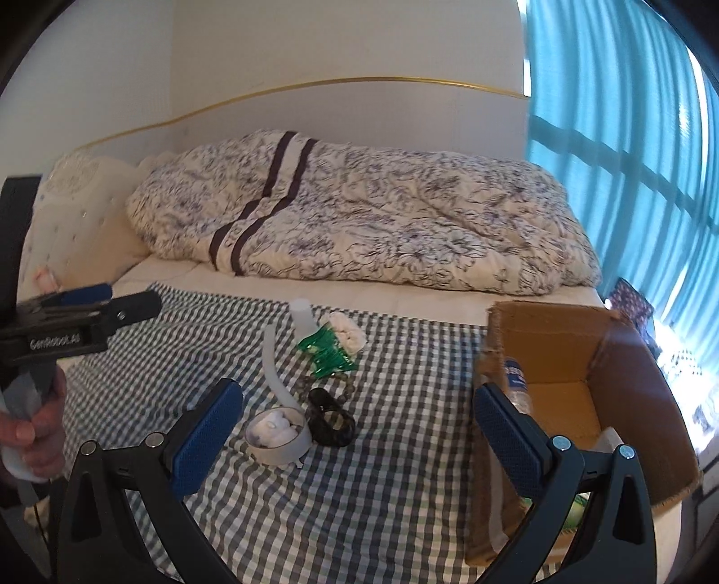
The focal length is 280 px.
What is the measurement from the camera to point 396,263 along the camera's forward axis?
58.8 cm

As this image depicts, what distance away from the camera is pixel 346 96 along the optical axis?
1.045 meters

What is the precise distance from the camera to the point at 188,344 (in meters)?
0.475

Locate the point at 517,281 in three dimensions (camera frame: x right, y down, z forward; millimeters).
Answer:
(339, -44, 525)

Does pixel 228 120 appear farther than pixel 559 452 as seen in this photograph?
Yes

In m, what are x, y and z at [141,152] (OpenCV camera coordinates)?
(-1.306, -0.899, 1.097)

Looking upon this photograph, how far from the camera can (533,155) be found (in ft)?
3.434

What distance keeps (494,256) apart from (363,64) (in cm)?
111.1

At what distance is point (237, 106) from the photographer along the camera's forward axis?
114.6 centimetres

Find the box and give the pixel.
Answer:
(629, 360)

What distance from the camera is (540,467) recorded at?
0.055m

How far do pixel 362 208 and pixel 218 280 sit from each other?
0.468 m

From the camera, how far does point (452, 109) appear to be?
3.212 feet

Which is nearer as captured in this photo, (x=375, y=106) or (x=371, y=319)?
(x=371, y=319)

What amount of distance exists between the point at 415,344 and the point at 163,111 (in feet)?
6.632

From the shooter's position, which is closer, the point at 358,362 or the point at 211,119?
the point at 358,362

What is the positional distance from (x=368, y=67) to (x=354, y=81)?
98mm

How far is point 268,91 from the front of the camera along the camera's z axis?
1.083m
